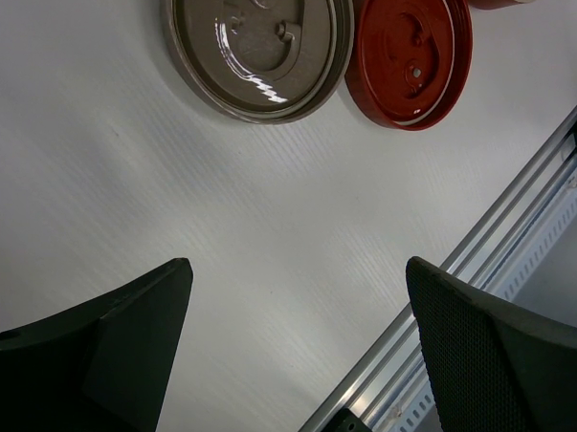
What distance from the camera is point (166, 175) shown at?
217 mm

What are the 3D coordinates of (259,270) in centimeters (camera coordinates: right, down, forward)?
(-2.0, 3.9, 26.3)

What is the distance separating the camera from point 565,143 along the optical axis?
438mm

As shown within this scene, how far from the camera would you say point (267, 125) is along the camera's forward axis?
0.242 metres

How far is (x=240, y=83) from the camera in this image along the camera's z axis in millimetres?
219

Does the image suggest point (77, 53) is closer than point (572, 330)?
No

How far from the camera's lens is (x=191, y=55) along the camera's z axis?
0.204 metres

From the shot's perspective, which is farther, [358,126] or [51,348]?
[358,126]

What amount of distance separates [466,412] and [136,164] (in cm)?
19.0

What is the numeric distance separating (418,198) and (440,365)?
0.774 ft

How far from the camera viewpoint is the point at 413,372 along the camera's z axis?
382 millimetres

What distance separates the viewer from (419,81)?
291 millimetres

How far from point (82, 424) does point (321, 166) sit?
0.717 feet

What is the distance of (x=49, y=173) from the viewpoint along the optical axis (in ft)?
0.617

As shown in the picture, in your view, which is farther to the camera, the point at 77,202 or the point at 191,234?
the point at 191,234

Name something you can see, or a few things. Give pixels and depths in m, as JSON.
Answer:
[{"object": "grey lid", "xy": [255, 42], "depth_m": 0.221}, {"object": "red lid", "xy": [408, 47], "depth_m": 0.279}, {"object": "aluminium rail", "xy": [479, 257], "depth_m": 0.398}]

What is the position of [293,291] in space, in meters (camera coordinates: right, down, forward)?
(0.004, 0.057, 0.282)

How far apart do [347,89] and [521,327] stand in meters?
0.221
